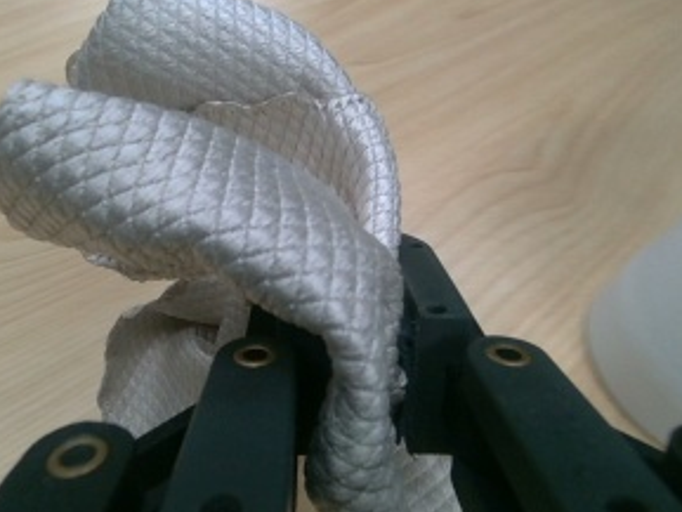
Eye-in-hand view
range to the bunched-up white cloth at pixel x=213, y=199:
6.7 centimeters
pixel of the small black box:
not in view
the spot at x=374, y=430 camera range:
7.3 centimeters
